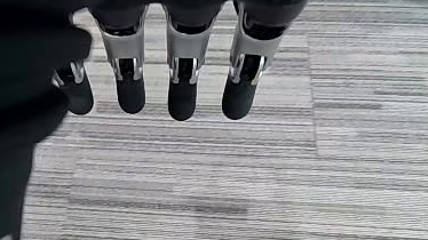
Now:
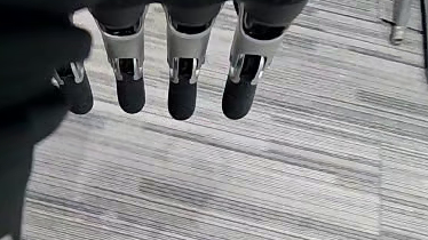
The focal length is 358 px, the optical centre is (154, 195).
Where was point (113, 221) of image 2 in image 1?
[78, 137]
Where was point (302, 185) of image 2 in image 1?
hidden
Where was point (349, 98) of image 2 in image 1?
hidden
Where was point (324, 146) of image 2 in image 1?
hidden
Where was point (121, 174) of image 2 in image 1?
hidden
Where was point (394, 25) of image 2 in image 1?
out of view
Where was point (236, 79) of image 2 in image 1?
on the gripper
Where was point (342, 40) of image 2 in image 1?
out of view
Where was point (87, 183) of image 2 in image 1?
hidden
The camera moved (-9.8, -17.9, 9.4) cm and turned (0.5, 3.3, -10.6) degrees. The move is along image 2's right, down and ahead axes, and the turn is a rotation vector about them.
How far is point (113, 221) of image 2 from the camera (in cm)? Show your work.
In image 1: (78, 137)
Lens distortion: small
With the camera's turn undone = (78, 137) rotated by (-0.5, -3.3, 10.6) degrees = (68, 124)
Parallax in y = 124 − 221 = -97 px
Pixels from centre = 124 − 195 = -71 px
Depth = (focal length × move down − pixels from centre × move ahead) ÷ parallax = (358 × (-17.9) − (-71) × 9.4) ÷ (-97) = (-6408.2 − (-667.4)) ÷ (-97) = -5740.8 ÷ (-97) = 59.2 cm
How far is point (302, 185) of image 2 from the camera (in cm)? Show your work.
In image 1: hidden, so can't triangulate
Depth ≈ 64.6 cm
